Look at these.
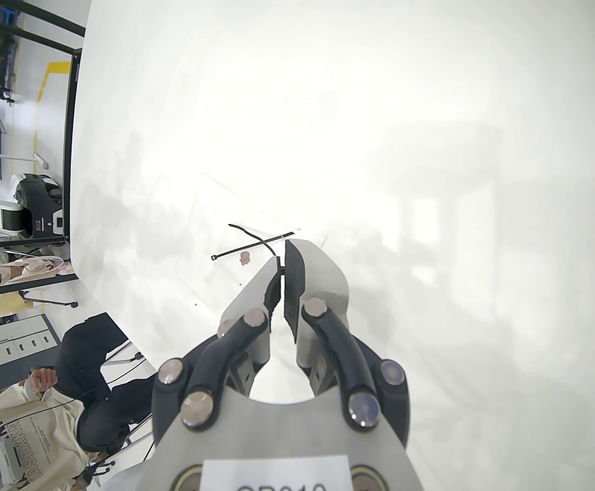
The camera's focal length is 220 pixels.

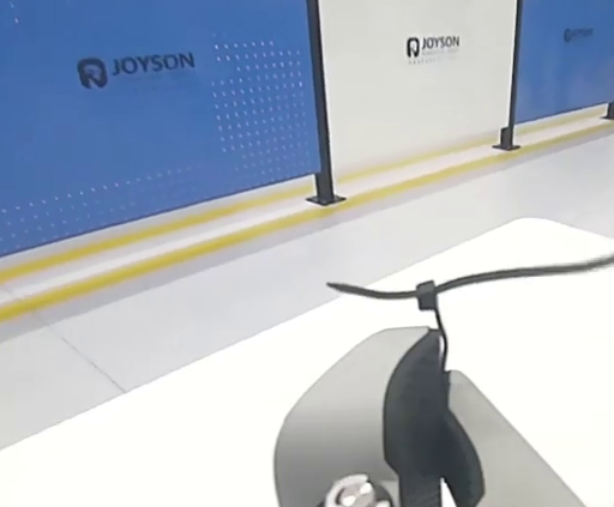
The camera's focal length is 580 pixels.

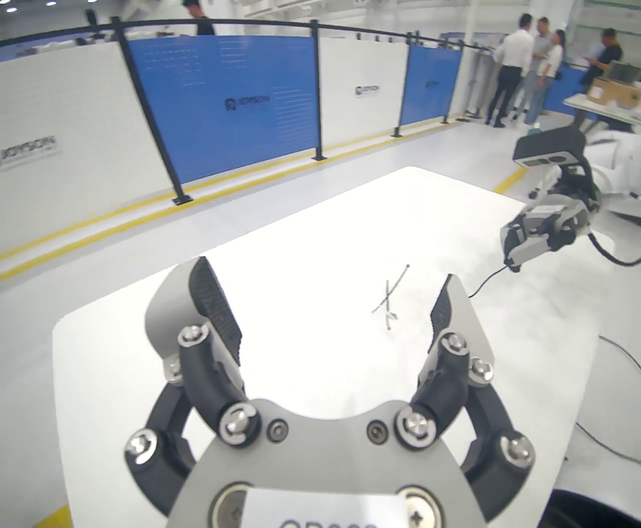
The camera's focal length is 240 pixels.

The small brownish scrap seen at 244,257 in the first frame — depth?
21 centimetres
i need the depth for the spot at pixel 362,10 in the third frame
376 centimetres
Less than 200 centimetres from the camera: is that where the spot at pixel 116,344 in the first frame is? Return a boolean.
True
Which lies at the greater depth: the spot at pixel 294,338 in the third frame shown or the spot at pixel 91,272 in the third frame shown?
The spot at pixel 91,272 in the third frame shown
